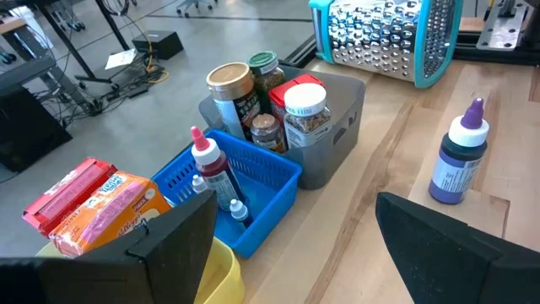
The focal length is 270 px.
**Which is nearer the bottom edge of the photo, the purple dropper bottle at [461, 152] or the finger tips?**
the finger tips

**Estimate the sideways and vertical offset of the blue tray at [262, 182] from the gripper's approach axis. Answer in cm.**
2.3cm left, then 10.0cm down

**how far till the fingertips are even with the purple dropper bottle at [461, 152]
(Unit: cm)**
approx. 12.8cm

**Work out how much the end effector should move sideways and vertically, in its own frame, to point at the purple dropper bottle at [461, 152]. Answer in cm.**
15.5cm right, then 2.4cm down

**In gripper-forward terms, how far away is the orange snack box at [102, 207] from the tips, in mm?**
approx. 84mm

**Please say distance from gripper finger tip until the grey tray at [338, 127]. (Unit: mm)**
approx. 207mm

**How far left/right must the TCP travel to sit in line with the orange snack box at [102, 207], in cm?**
14.1cm left

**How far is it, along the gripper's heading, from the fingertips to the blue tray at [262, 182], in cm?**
approx. 22.4cm

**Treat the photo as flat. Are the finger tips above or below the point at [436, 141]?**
below

